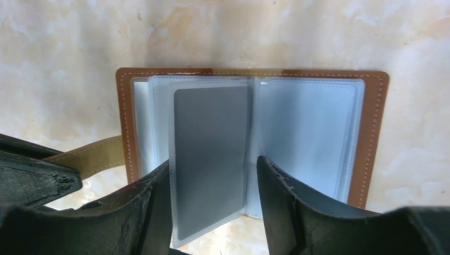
Give the horizontal offset in the image from the fingertips to the dark grey card at (211, 109). Measure in centimetres. Around 0.4 centimetres left.
what's the forward distance to the dark grey card at (211, 109) from the fingertips along the tool axis
Measure in centimetres. Looks like 1.0 centimetres.
In this image, how far are the gripper's fingertips from the tan strap at (97, 156)? Measure in centimetres. 8.0 centimetres, roughly.
